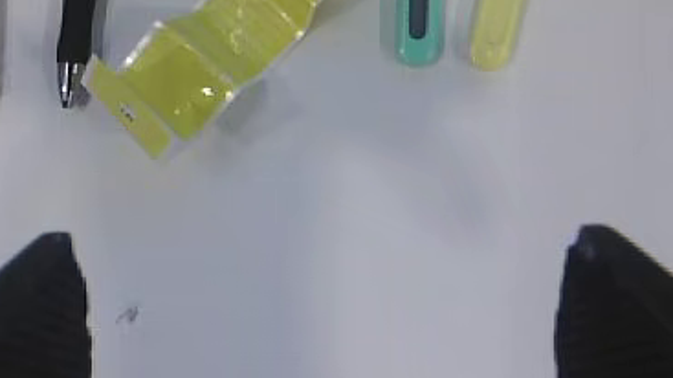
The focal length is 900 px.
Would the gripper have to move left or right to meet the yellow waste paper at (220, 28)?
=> Left.
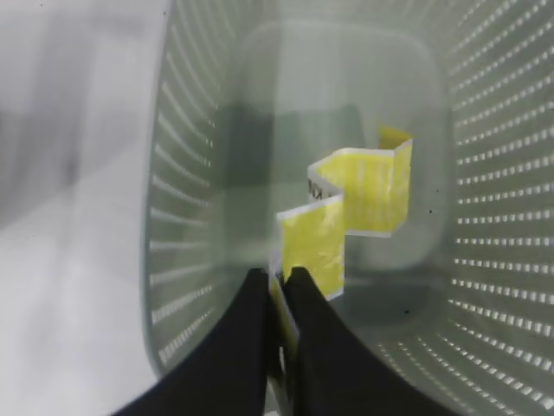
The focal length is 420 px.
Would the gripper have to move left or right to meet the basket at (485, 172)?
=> Right.
